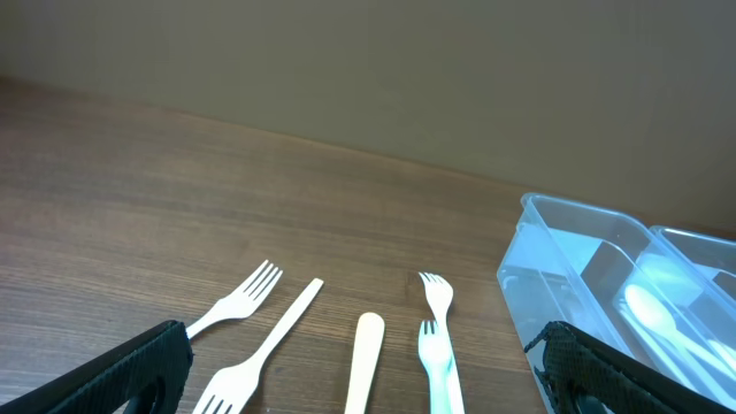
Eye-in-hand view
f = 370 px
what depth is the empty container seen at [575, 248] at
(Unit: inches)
15.9
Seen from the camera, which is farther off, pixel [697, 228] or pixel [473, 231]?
pixel [697, 228]
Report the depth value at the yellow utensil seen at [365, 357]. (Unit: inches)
11.3
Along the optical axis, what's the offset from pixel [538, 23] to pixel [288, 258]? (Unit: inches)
-5.5
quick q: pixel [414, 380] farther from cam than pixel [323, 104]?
No.
